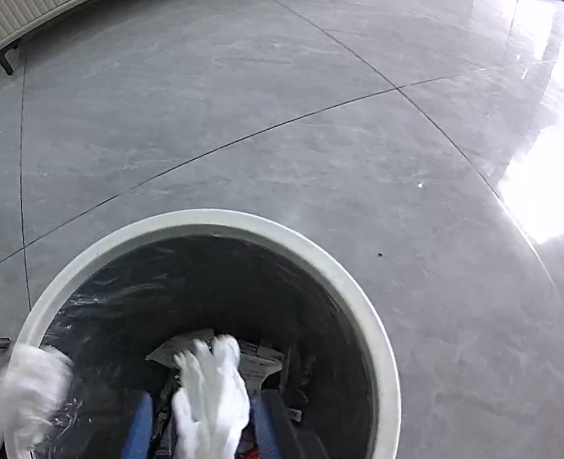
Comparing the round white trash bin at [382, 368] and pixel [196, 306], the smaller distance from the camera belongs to the round white trash bin at [382, 368].
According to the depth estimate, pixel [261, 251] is 235 mm from the camera.
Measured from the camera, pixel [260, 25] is 878 mm away.
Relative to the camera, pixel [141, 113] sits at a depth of 710 mm.
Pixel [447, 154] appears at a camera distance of 610 mm.
